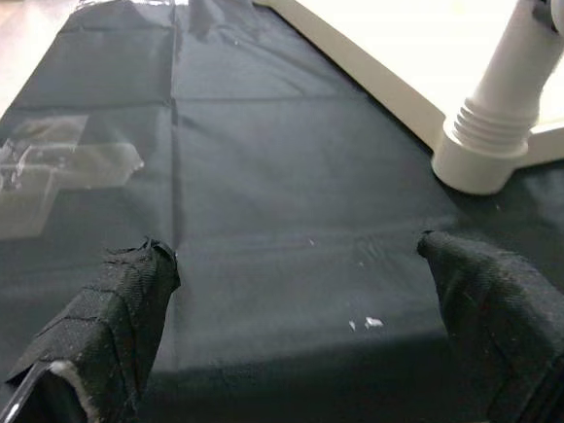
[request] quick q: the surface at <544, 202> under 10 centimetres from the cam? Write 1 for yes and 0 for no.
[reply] 0
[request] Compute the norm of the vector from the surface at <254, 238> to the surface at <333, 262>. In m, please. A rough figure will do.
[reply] 0.04 metres
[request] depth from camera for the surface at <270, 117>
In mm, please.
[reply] 308 millimetres
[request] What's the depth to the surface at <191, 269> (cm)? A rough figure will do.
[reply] 20 centimetres
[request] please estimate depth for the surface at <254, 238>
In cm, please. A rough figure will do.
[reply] 22 centimetres
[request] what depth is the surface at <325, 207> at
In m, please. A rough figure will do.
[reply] 0.24 metres
